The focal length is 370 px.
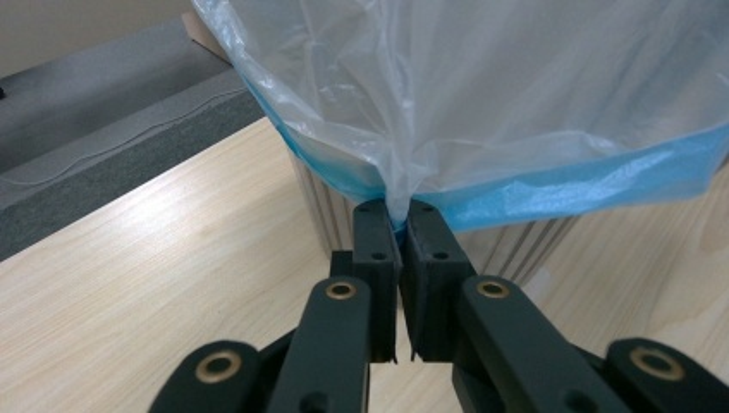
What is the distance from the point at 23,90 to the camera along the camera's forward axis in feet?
5.268

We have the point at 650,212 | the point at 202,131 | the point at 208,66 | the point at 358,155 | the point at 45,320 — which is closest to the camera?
the point at 358,155

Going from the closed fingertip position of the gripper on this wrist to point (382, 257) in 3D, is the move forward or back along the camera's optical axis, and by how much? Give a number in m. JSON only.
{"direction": "back", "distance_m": 0.034}

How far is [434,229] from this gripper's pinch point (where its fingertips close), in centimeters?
2.5

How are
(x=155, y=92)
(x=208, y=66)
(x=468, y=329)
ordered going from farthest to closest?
(x=208, y=66)
(x=155, y=92)
(x=468, y=329)

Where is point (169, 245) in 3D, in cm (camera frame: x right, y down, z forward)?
(-14.2, 2.8, 27.0)

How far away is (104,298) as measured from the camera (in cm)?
24.5

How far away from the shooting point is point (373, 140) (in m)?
0.098

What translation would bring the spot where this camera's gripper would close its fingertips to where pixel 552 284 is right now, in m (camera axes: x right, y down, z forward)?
(0.112, 0.043, 0.127)

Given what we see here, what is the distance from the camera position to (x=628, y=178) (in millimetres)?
105

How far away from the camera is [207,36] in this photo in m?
1.714

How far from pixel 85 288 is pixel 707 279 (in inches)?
16.21

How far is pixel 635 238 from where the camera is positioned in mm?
261

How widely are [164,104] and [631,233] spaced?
1.664 meters

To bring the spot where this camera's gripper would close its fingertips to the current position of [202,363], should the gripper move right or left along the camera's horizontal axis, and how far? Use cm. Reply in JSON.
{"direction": "left", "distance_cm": 3.4}

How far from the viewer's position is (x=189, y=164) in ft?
1.066

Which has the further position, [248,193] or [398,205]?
[248,193]

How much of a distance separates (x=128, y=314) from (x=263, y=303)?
87 millimetres

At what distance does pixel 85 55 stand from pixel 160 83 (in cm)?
53.9

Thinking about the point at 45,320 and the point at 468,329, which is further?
the point at 45,320

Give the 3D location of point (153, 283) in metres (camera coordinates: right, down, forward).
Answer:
(-0.142, 0.051, 0.251)

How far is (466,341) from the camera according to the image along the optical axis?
0.071 meters

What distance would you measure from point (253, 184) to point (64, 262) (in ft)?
0.468

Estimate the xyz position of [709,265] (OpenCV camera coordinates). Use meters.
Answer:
(0.229, 0.039, 0.246)

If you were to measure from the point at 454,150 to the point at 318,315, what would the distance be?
62 mm

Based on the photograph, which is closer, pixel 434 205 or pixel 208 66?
pixel 434 205

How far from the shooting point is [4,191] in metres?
1.204
